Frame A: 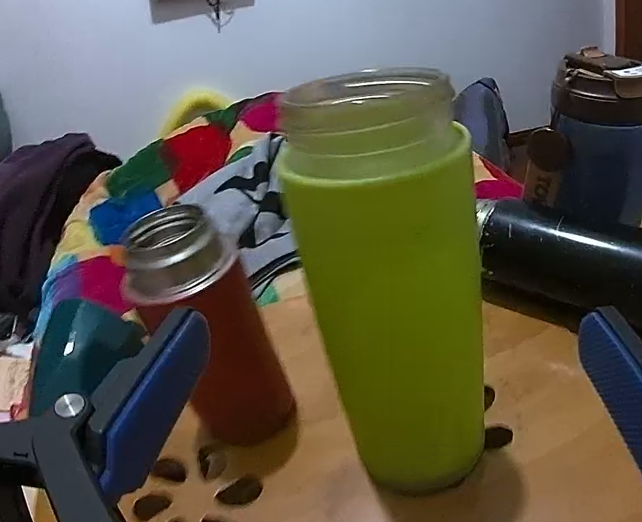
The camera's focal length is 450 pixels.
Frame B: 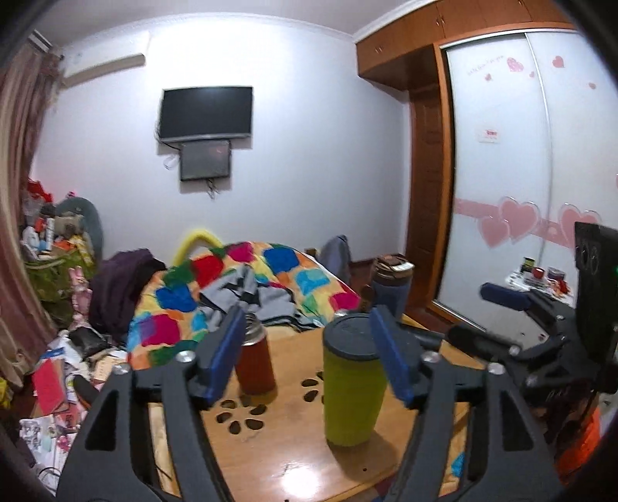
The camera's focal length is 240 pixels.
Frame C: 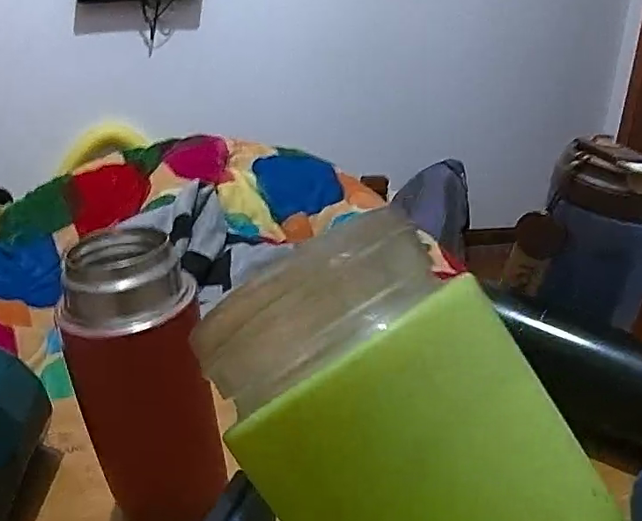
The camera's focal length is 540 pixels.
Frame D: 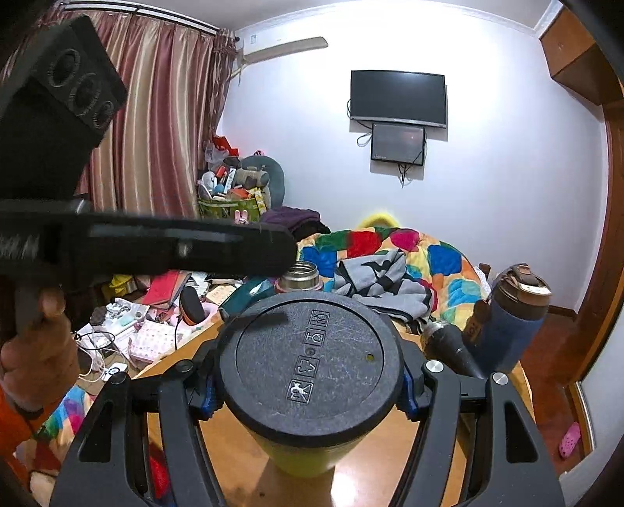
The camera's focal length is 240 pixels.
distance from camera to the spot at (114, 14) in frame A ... 1455 millimetres
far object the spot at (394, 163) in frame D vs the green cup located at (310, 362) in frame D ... the spot at (394, 163) in frame D
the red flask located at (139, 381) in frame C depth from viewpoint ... 192 millimetres
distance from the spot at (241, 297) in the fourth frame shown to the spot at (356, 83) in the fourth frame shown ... 1888 millimetres
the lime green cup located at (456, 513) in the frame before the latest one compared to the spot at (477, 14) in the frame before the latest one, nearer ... the lime green cup located at (456, 513) in the frame before the latest one
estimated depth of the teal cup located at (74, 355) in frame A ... 239 millimetres
